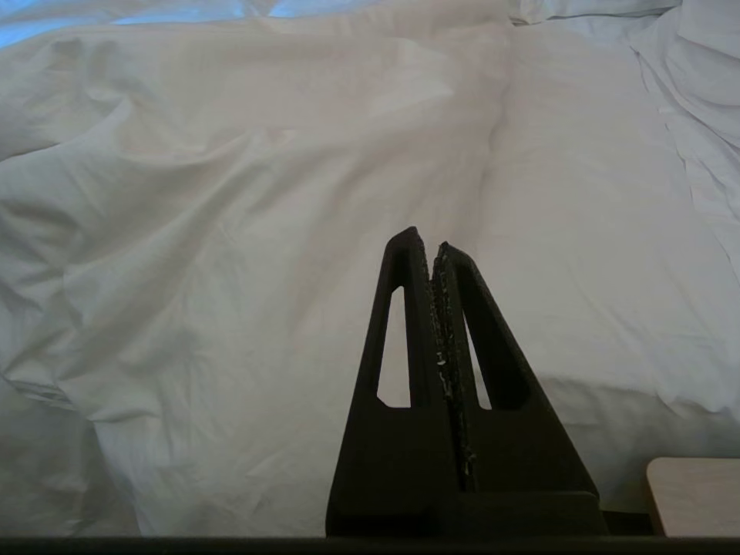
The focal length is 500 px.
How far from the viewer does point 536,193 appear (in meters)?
0.60

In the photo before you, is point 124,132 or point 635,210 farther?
point 635,210

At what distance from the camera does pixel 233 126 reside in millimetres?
396

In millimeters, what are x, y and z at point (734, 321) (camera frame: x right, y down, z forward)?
(351, 42, 453)

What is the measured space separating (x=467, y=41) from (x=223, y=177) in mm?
457

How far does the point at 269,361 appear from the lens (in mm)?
367

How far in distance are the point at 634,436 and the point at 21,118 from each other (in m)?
0.59

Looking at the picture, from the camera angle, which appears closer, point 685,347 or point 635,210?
point 685,347

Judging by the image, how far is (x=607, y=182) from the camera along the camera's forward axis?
60.4 centimetres

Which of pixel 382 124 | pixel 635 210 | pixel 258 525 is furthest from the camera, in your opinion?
pixel 635 210

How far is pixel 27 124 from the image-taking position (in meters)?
0.39

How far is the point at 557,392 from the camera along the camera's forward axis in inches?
17.86

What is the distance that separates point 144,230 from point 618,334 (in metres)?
0.42

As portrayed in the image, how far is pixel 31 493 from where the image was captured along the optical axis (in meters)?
0.51

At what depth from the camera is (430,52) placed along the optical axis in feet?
1.77

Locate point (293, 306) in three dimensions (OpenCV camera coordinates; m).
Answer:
(-0.056, 0.022, 0.373)

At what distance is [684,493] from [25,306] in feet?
1.87

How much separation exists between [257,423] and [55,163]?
0.779 feet

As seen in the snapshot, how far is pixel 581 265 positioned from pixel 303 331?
0.31 metres

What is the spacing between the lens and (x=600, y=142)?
675 mm

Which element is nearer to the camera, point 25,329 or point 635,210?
point 25,329

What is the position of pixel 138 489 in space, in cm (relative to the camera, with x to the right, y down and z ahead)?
(-17.2, 15.9, 37.6)

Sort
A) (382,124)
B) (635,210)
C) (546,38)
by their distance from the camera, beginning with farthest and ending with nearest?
(546,38)
(635,210)
(382,124)
